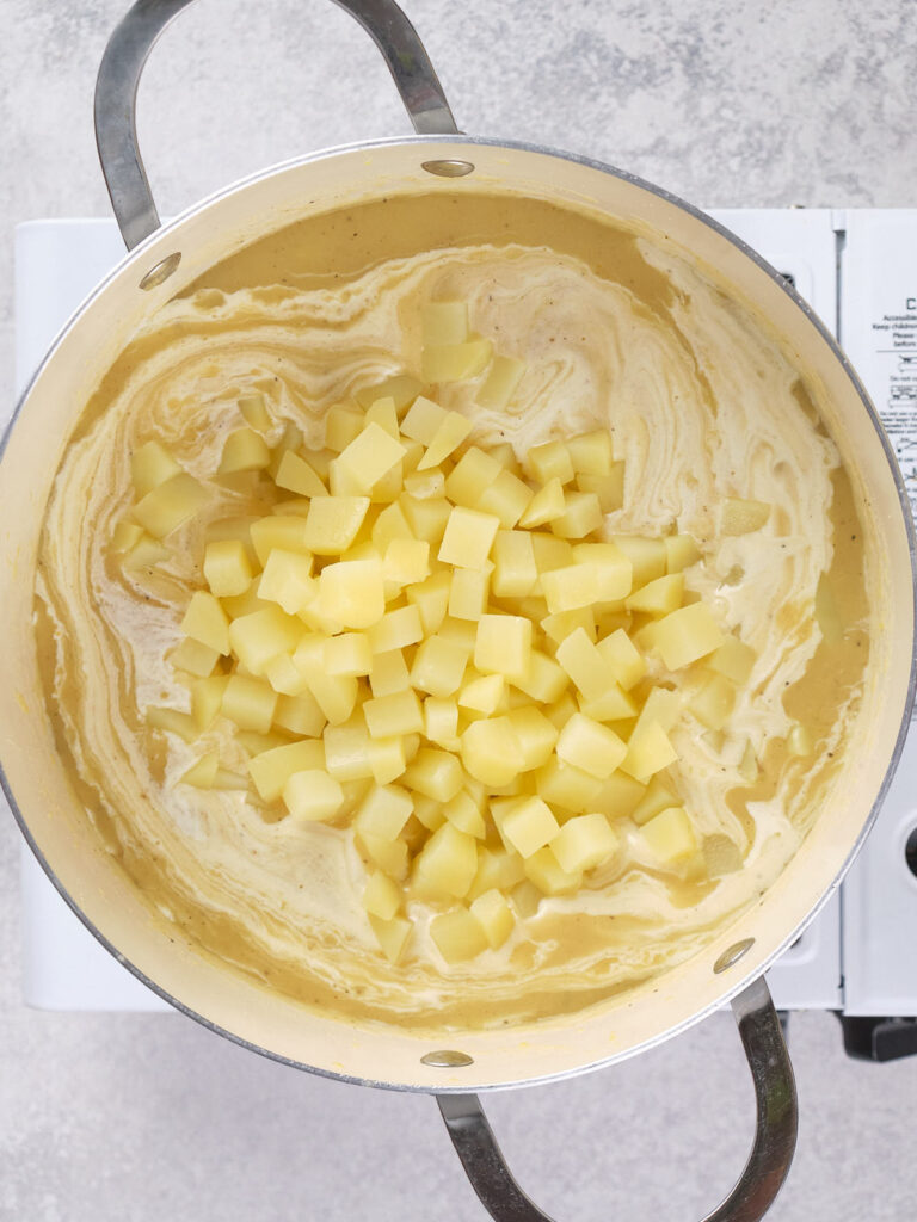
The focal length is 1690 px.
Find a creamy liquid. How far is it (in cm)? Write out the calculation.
Location: (574, 377)
Edge pixels: (147, 892), (733, 304)
Span in pixels = sqrt((733 - 147)**2 + (892 - 304)**2) = 830 px
Actual span ~ 24.4 cm
Depth = focal length * actual span / span in pixels = 1690 * 24.4 / 830 = 49.7 cm
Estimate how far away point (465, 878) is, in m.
0.497
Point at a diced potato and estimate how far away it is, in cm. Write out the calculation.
Location: (284, 765)
Edge pixels: (253, 782), (322, 745)
Span in pixels = sqrt((322 - 253)**2 + (782 - 745)**2) = 78 px
Actual span ~ 2.3 cm
Depth = focal length * actual span / span in pixels = 1690 * 2.3 / 78 = 49.8 cm
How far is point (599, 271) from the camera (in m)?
0.486
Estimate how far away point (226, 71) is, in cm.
60.6
